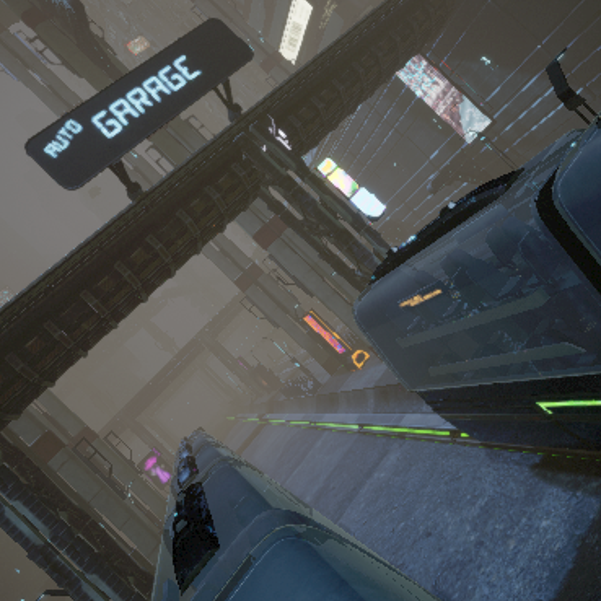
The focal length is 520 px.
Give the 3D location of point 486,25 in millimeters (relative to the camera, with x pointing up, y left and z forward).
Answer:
(13342, -9015, 23275)

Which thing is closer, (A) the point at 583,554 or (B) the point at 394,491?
(A) the point at 583,554

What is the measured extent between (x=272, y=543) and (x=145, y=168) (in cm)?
3797

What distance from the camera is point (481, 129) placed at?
93.5 feet

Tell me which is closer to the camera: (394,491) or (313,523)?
(313,523)

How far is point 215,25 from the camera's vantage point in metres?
17.3

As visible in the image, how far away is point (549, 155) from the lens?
87.9 ft

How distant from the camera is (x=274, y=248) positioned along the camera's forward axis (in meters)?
29.1

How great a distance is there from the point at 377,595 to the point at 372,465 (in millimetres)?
17846

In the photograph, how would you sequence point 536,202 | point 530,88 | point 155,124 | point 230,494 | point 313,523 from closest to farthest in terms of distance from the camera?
1. point 536,202
2. point 230,494
3. point 313,523
4. point 155,124
5. point 530,88

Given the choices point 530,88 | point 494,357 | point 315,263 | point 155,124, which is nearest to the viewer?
point 494,357

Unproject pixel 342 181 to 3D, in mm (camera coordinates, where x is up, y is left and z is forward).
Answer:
(4815, -1743, 20346)

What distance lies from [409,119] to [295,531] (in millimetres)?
30362

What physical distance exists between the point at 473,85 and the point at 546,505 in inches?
883

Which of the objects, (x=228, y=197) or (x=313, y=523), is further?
(x=228, y=197)

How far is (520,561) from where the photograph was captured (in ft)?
37.5

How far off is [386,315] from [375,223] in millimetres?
33052

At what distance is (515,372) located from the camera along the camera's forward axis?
10.7 metres

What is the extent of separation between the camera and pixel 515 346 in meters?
12.6

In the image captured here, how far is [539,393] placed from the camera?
938 centimetres

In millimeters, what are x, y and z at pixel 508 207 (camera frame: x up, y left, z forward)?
(5776, -12894, 30767)

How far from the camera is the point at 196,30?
17144mm

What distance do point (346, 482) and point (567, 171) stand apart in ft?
66.2
